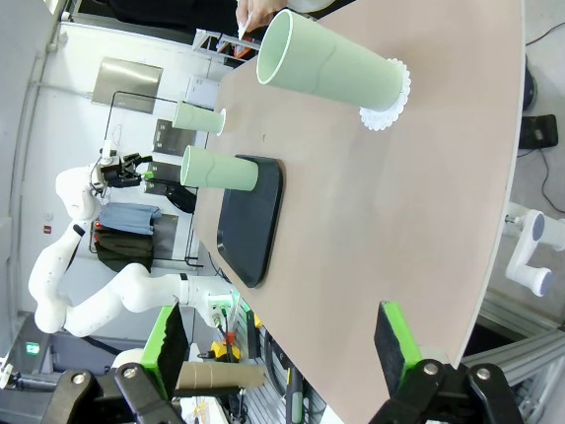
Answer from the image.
- Which is further off, point [66, 31] or point [282, 302]?
= point [66, 31]
- distance from camera to point [409, 146] in centimetres? Digits only.
= 38.4
- Which lies at the greater depth: point [4, 353] or point [272, 136]?
= point [4, 353]
- distance from camera to point [321, 407] in centimetres? Digits only.
= 66.5
- how far point [4, 353] from point [321, 407]
Answer in centimetres. Digits only.
= 485.0
